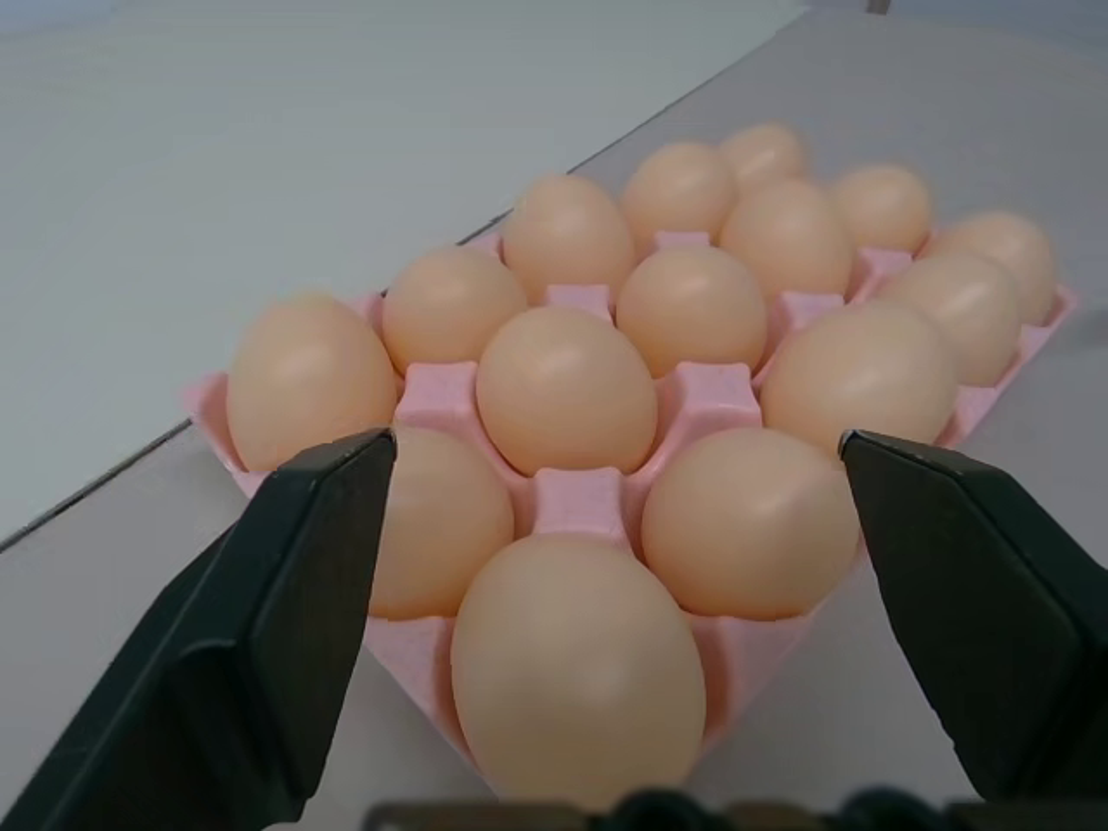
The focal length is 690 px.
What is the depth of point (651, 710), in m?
0.099
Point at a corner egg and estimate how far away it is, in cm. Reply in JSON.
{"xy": [580, 665], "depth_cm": 9.9}
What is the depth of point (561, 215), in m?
0.191
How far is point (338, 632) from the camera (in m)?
0.077
